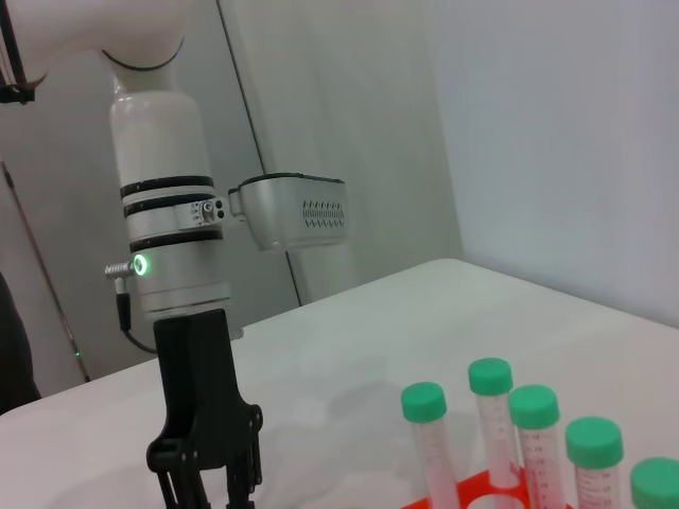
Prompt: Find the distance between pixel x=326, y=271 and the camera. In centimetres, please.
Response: 188.7 centimetres.

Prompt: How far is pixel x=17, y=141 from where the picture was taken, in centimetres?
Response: 187.3 centimetres.

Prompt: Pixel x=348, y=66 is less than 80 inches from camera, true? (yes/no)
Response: Yes.

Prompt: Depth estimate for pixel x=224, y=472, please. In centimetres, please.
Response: 54.5 centimetres.

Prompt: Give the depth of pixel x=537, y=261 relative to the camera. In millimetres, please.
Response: 787 millimetres.

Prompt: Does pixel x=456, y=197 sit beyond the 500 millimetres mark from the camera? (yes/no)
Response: Yes.

